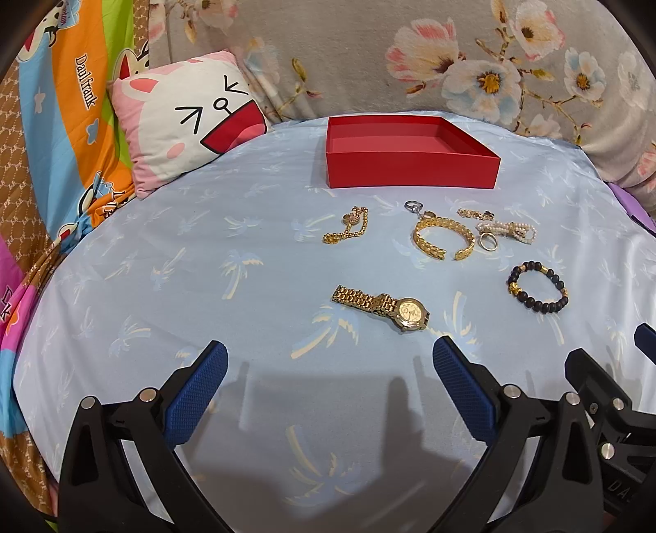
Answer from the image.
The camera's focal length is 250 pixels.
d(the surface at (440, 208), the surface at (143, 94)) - 61.2 centimetres
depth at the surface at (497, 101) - 42.7 centimetres
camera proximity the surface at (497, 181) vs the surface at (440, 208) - the surface at (440, 208)
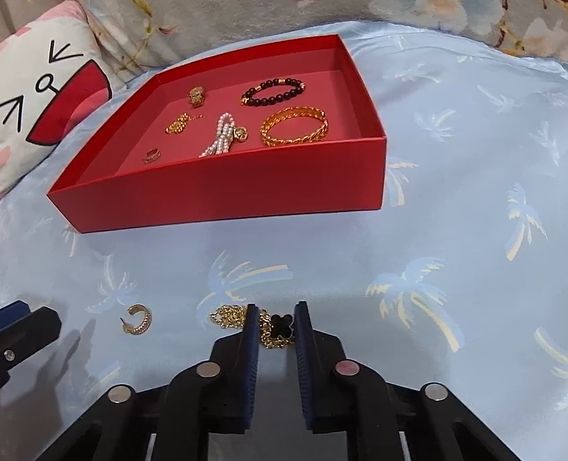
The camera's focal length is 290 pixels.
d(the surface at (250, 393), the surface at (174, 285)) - 9.7 centimetres
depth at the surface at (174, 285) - 15.4 centimetres
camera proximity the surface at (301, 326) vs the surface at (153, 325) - the surface at (301, 326)
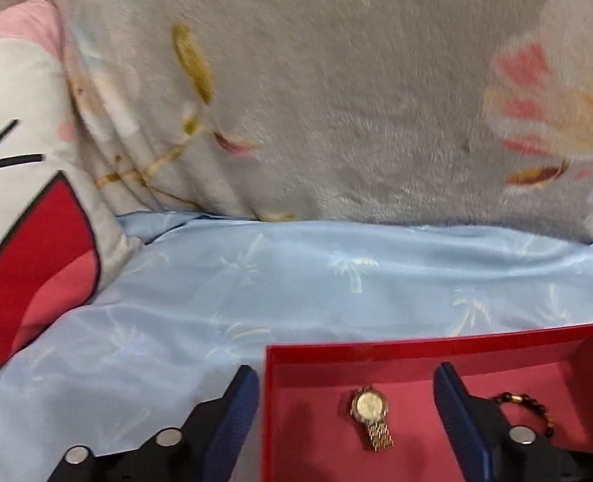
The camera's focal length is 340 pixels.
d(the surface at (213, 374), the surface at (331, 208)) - 17.8 centimetres
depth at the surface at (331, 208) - 31.3 centimetres
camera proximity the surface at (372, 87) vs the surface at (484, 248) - the surface at (372, 87)
